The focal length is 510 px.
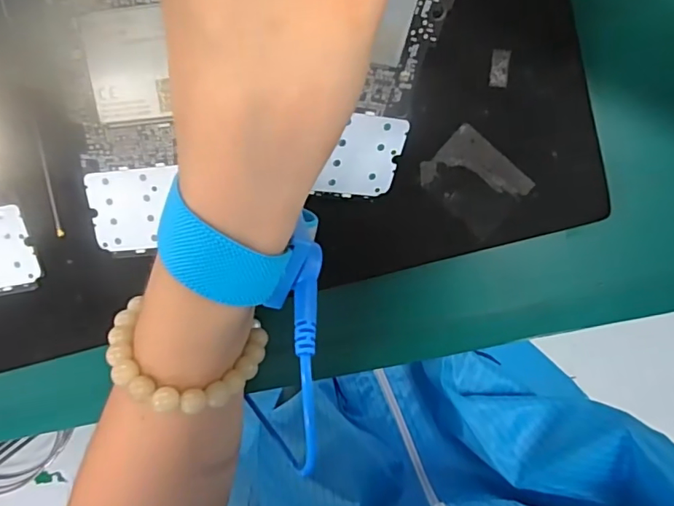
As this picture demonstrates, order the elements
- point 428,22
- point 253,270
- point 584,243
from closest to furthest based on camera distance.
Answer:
1. point 253,270
2. point 428,22
3. point 584,243

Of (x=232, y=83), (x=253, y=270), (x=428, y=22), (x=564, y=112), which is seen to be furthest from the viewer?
(x=564, y=112)

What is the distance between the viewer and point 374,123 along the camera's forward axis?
7.31 inches

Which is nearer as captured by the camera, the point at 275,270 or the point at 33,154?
the point at 275,270

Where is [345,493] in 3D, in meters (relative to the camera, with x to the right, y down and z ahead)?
(0.005, 0.137, 0.291)

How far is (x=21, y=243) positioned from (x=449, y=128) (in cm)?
18.0

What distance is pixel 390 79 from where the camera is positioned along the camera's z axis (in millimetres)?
177

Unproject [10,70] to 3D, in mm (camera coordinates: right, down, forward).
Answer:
(-125, -70, 193)

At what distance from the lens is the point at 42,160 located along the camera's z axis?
20.2 cm

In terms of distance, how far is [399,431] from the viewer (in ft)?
1.231

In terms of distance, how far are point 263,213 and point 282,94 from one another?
0.099ft

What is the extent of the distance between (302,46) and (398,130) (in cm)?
8.0

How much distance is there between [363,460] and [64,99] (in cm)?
25.1

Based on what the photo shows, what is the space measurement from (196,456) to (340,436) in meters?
0.149

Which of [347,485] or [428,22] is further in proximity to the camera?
[347,485]

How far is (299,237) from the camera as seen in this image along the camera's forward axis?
14.9 centimetres

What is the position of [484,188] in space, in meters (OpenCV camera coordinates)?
(0.061, -0.027, 0.207)

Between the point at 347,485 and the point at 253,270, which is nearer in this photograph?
the point at 253,270

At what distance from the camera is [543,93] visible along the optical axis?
0.199 m

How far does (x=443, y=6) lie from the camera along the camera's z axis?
0.547 feet

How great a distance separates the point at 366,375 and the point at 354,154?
23.4 centimetres

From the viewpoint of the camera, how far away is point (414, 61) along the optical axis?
17.6cm

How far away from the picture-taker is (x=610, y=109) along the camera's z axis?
0.798 feet
